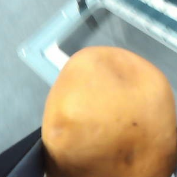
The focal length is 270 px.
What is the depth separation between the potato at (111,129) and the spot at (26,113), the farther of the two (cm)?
28.3 centimeters
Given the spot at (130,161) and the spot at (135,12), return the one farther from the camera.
the spot at (135,12)
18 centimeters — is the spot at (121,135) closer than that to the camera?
yes
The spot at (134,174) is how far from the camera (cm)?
9.6 centimeters
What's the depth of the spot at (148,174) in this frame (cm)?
9.8 centimeters
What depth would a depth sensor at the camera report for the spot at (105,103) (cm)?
9.5 centimeters
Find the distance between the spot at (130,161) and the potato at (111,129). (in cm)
1.4 centimeters
